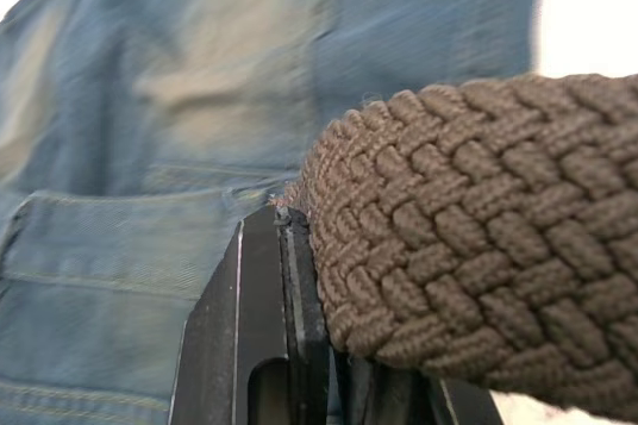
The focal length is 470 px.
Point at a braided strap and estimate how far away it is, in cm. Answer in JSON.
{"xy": [487, 214], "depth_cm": 5.5}
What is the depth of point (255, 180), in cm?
20.4
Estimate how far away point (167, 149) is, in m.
0.24
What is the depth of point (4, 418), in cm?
21.0
